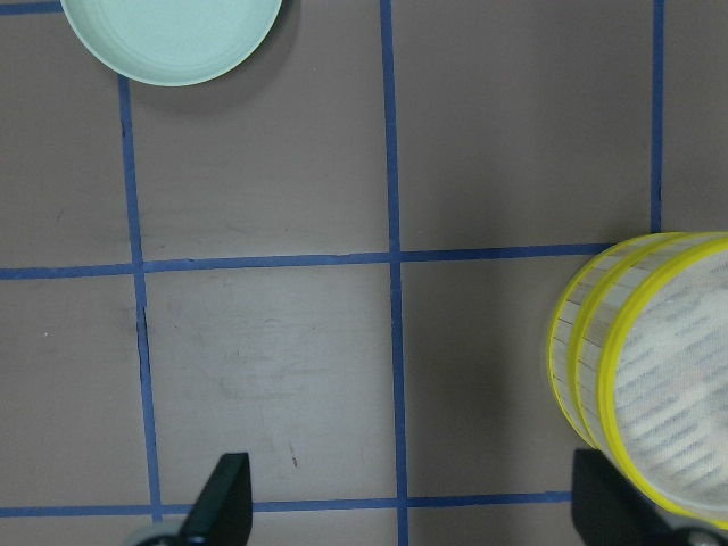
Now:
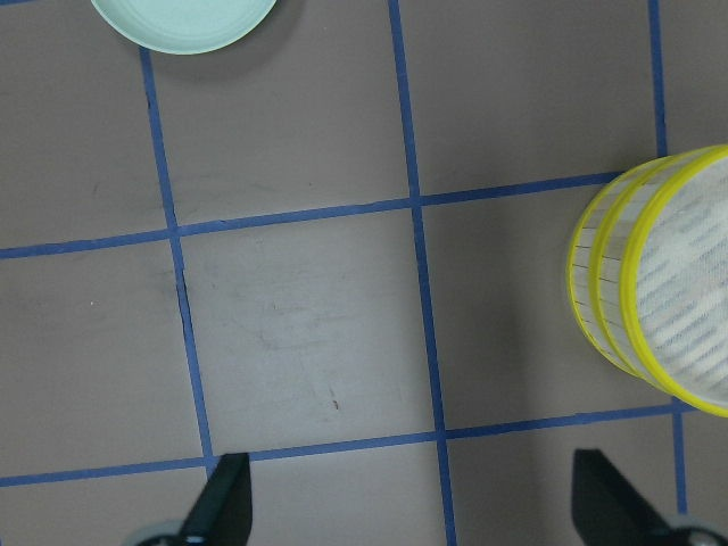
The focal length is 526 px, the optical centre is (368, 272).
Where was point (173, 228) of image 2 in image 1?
[138, 263]
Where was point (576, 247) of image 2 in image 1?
[558, 320]
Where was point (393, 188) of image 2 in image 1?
[372, 240]
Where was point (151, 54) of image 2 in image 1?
[130, 82]
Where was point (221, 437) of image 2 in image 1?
[170, 485]
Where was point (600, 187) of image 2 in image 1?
[587, 258]
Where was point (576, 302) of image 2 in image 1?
[554, 376]
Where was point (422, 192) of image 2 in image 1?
[402, 248]
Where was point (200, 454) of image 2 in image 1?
[147, 502]
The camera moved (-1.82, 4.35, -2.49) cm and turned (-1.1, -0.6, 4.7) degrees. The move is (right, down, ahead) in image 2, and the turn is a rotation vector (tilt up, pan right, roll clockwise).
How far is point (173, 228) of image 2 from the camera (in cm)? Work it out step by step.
Same point in image 1: (138, 263)
Lens distortion: small
Without the rotation = (138, 263) rotated by (1.1, 0.6, -4.7) degrees = (144, 272)
Shift in y = 272 − 228 = 44 px
Pixels from centre = 272 − 272 = 0 px
Depth = (focal length × move down − pixels from centre × move ahead) ÷ shift = (526 × 4.35 − 0 × (-2.49)) ÷ 44 = (2288.1 − 0) ÷ 44 = 2288.1 ÷ 44 = 52.0 cm
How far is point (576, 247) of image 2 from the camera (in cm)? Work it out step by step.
Same point in image 1: (558, 320)
Lens distortion: small
Without the rotation = (558, 320) rotated by (1.1, 0.6, -4.7) degrees = (567, 294)
Shift in y = 294 − 247 = 47 px
Pixels from centre = 294 − 272 = 22 px
Depth = (focal length × move down − pixels from centre × move ahead) ÷ shift = (526 × 4.35 − 22 × (-2.49)) ÷ 47 = (2288.1 − (-54.78)) ÷ 47 = 2342.88 ÷ 47 = 49.8 cm
